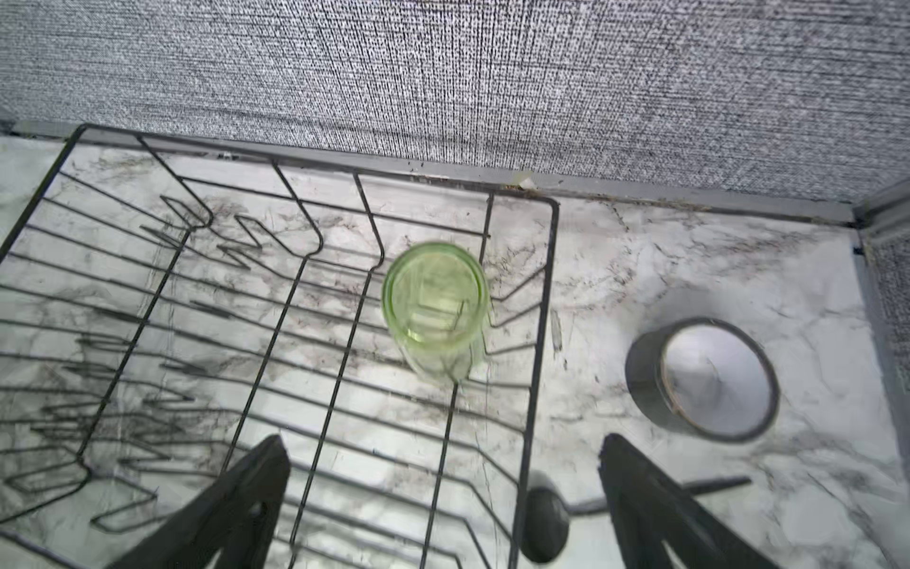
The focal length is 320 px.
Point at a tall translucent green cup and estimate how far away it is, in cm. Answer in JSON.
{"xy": [435, 300], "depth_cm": 17.3}
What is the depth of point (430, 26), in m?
0.28
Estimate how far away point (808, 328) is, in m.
0.30
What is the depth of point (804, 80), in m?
0.26
